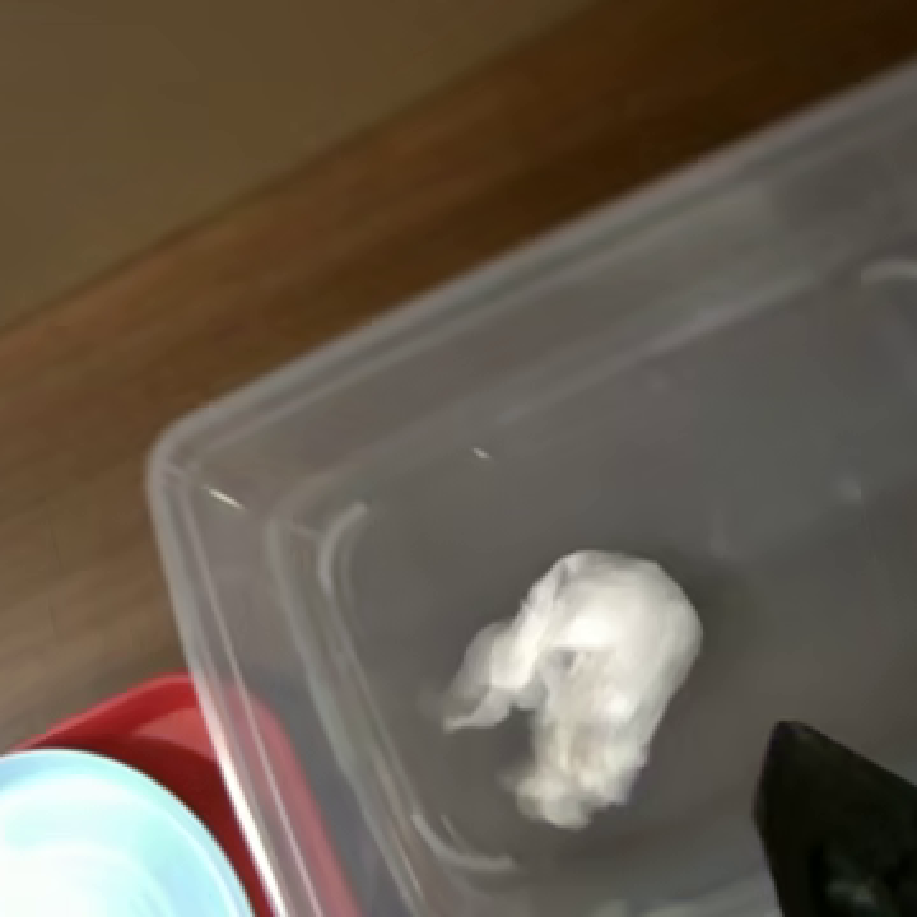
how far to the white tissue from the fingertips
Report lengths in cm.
Around 19.4 cm to the white tissue.
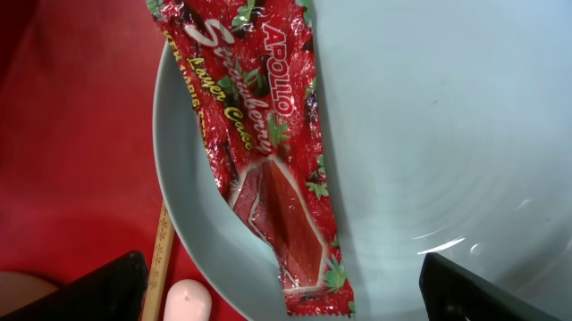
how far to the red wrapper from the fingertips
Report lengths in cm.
Around 8.1 cm to the red wrapper.
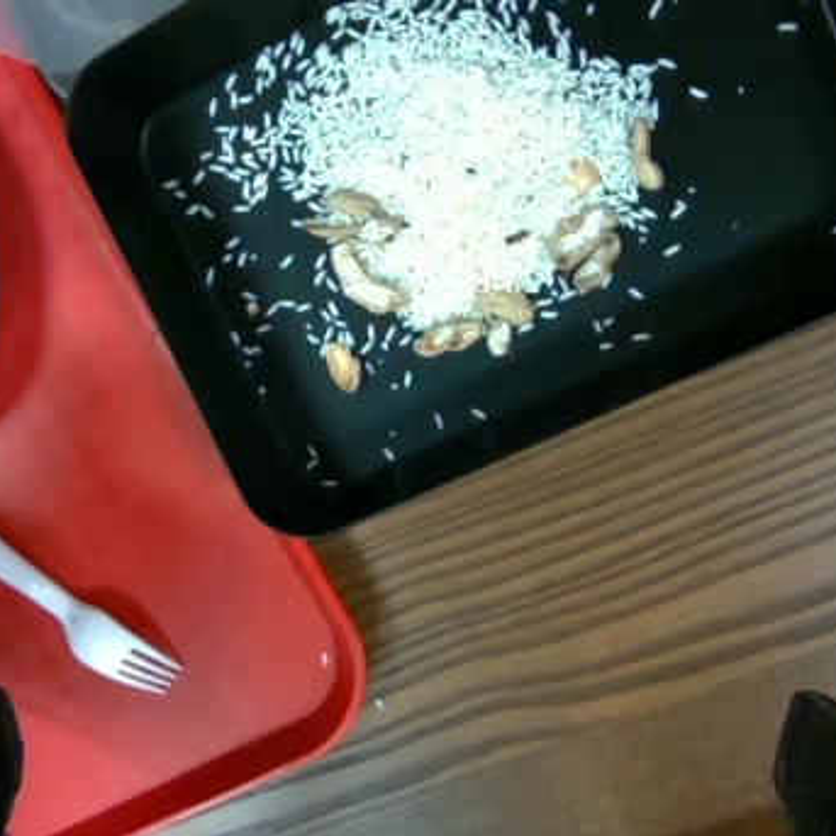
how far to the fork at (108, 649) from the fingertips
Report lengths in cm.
Around 28.8 cm to the fork.
